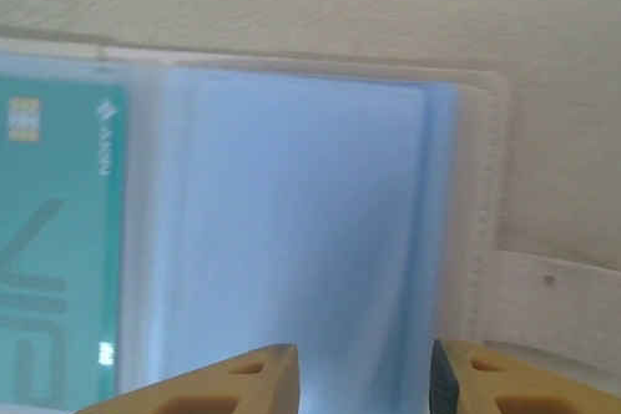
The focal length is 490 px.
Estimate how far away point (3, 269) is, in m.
0.130
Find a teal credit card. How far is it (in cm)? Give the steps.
Pixel: (48, 140)
Edge pixels: (47, 77), (47, 407)
Span in the image = 407 − 77 = 330 px
True span ≈ 8.8 cm
Depth = focal length × true span / span in the image = 490 × 8.8 / 330 = 13.1 cm
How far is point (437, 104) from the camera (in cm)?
11.6
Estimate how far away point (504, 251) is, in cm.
11.8
